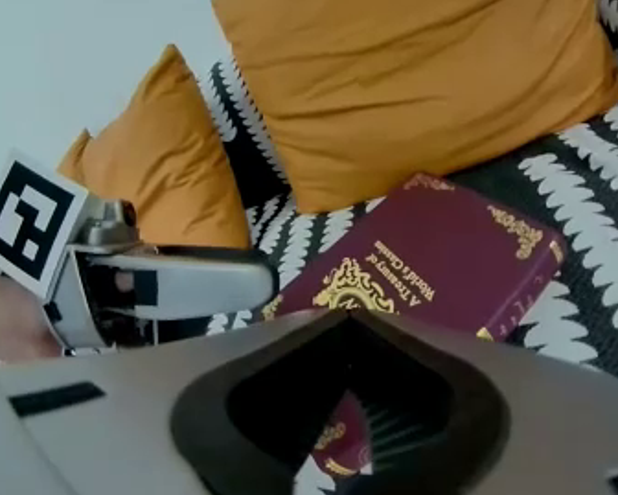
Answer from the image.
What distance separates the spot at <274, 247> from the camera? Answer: 17.3 in
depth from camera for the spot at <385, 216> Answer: 10.1 in
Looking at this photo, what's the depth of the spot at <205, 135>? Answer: 15.8 in
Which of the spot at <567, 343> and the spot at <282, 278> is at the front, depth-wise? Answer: the spot at <567, 343>
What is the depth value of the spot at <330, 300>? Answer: 9.6 in
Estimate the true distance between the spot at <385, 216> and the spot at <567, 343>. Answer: 7.2 in
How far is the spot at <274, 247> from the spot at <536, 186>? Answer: 14.2 in
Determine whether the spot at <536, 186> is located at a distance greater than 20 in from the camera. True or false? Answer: false
